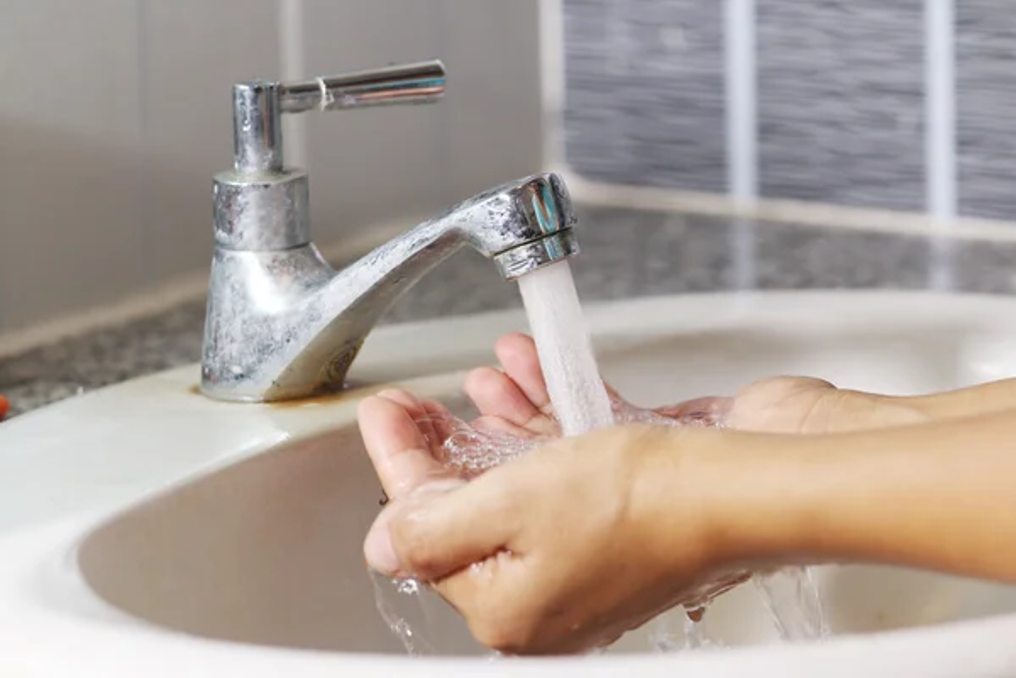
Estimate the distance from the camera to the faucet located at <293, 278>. 31.8 inches.
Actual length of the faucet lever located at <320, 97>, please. 2.8 inches.
